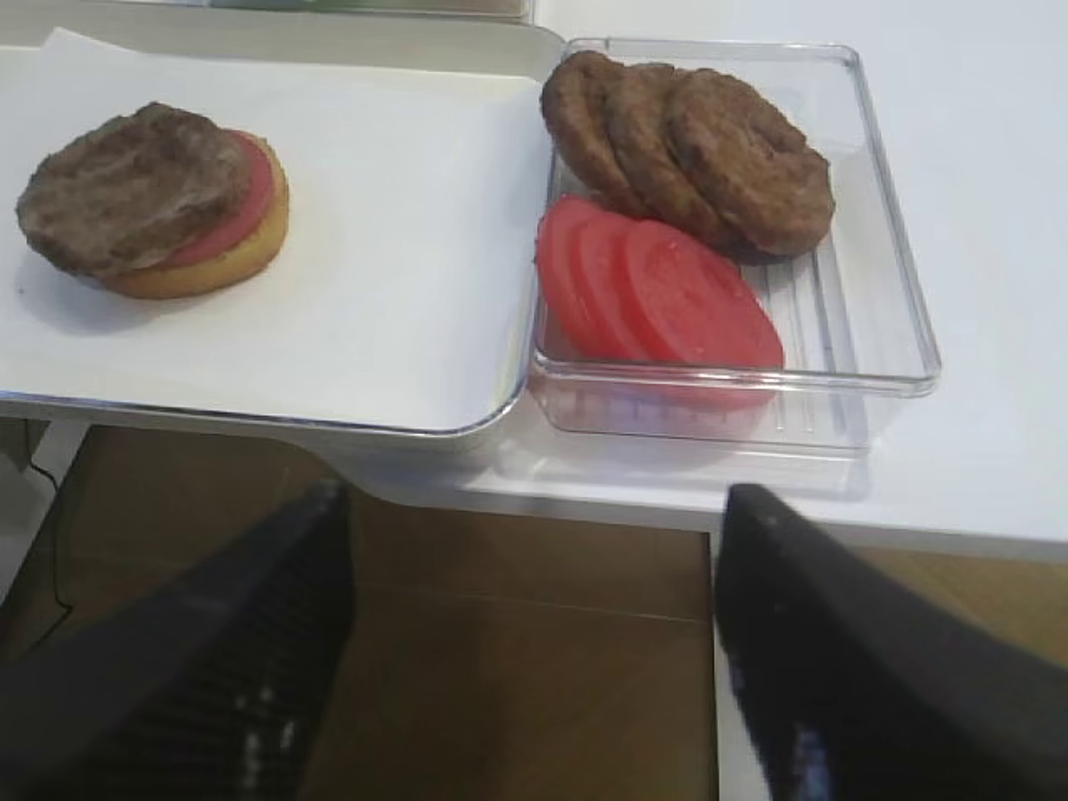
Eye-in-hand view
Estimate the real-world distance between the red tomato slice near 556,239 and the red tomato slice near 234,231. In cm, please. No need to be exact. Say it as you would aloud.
fourteen centimetres

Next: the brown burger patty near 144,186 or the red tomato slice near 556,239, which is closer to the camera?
the red tomato slice

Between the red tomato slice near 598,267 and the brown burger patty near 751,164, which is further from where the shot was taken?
the brown burger patty

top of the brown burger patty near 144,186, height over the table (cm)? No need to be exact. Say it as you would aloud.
four centimetres

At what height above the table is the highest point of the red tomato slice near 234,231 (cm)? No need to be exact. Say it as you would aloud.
three centimetres

